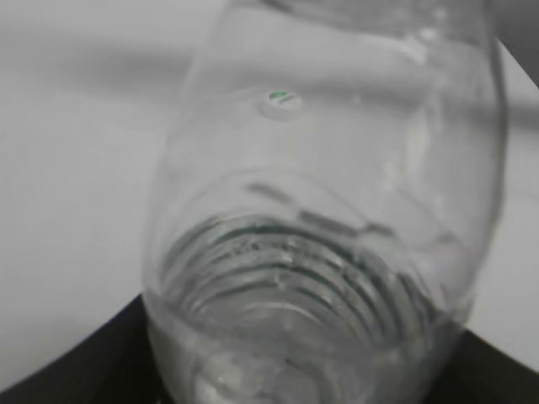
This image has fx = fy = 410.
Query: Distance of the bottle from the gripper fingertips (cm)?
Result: 16.6
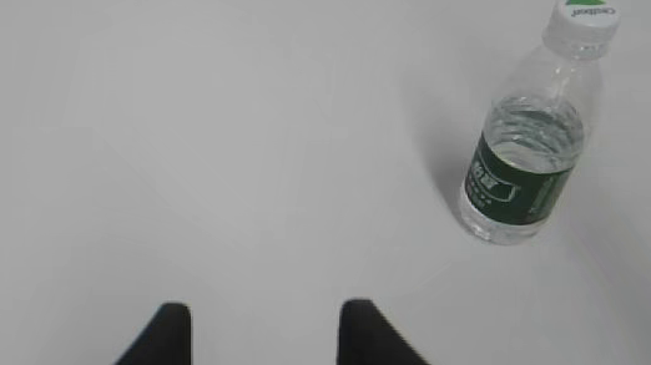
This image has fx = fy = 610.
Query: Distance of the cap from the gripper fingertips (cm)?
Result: 28.5
